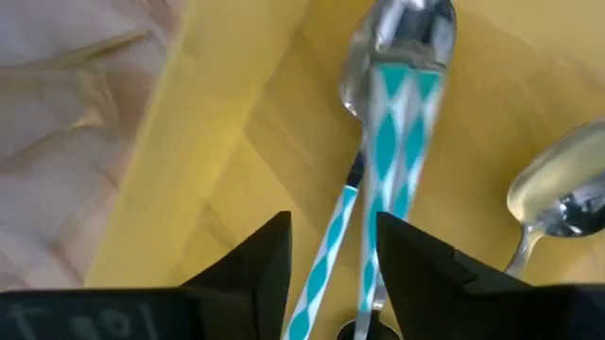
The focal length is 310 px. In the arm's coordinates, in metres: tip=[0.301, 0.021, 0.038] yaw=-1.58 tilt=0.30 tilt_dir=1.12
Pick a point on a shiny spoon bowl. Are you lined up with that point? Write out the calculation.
Shiny spoon bowl: pixel (558, 184)
Where the gripper would land: (352, 192)
Error right in the image ≈ 0.080 m
Error up in the image ≈ 0.011 m
Image right, in the arm's axes = (cos(yaw), sin(yaw)) = (cos(-1.58), sin(-1.58)) = (-0.009, -1.000)
Image up, in the arm's axes = (-sin(yaw), cos(yaw)) = (1.000, -0.009)
Move = error right * image right + error up * image up = 0.080 * (-0.009, -1.000) + 0.011 * (1.000, -0.009) = (0.010, -0.080) m
New position = tip + move = (0.301, 0.021) + (0.010, -0.080) = (0.311, -0.059) m
Distance to move = sqrt(0.010^2 + (-0.080)^2) = 0.081 m
Lined up (within 0.02 m)? 0.081 >= 0.02, so no
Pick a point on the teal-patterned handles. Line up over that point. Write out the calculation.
Teal-patterned handles: pixel (389, 151)
Where the gripper would land: (352, 192)
Error right in the image ≈ 0.016 m
Error up in the image ≈ 0.021 m
Image right, in the arm's axes = (cos(yaw), sin(yaw)) = (cos(-1.58), sin(-1.58)) = (-0.009, -1.000)
Image up, in the arm's axes = (-sin(yaw), cos(yaw)) = (1.000, -0.009)
Move = error right * image right + error up * image up = 0.016 * (-0.009, -1.000) + 0.021 * (1.000, -0.009) = (0.021, -0.016) m
New position = tip + move = (0.301, 0.021) + (0.021, -0.016) = (0.322, 0.005) m
Distance to move = sqrt(0.021^2 + (-0.016)^2) = 0.026 m
Lined up before moving (within 0.02 m)? 0.026 >= 0.02, so no
